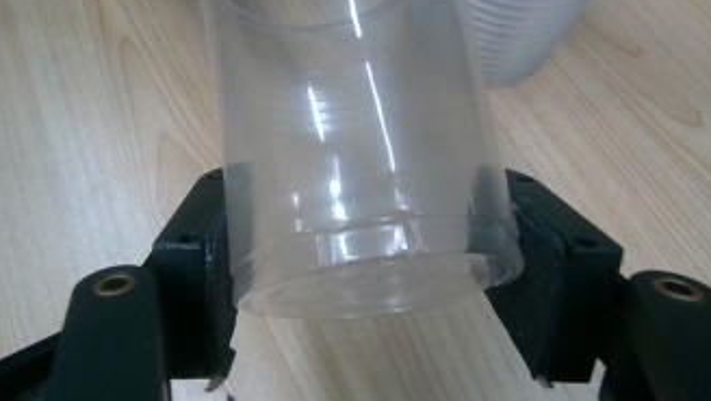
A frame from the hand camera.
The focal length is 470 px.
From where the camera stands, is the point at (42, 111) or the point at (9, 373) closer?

the point at (9, 373)

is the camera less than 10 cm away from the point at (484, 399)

nope

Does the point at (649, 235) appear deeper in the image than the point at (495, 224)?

yep

